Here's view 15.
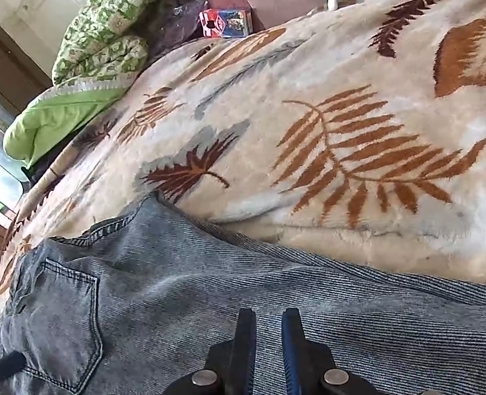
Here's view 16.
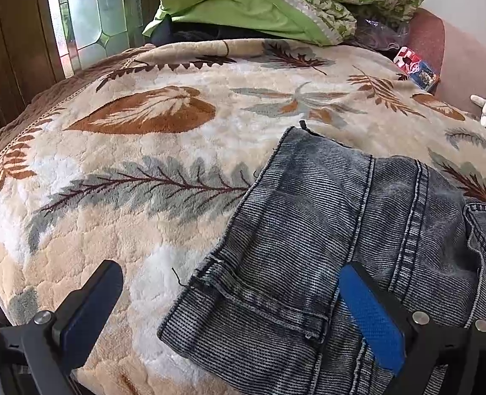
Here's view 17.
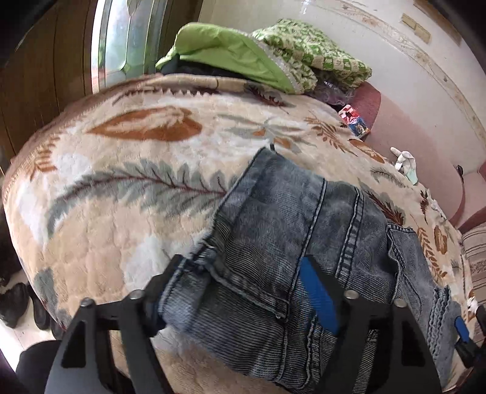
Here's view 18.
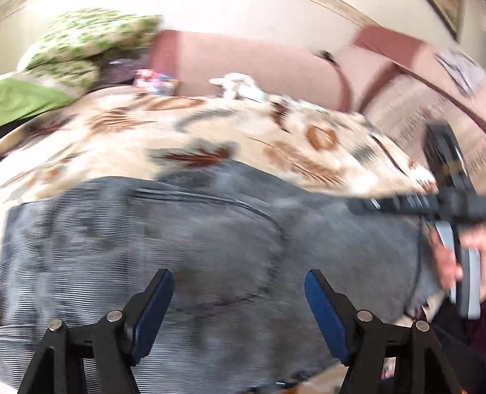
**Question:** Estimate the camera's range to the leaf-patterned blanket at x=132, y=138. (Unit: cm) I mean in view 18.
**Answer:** 32.8 cm

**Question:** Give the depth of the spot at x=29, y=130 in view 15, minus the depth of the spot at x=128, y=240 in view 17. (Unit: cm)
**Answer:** 48.1 cm

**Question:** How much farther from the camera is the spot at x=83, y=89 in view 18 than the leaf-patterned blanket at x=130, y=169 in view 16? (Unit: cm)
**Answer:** 19.8 cm

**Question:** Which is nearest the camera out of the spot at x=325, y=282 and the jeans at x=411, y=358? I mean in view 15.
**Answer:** The jeans at x=411, y=358

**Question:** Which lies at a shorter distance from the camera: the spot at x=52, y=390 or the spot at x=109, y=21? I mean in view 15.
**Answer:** The spot at x=52, y=390

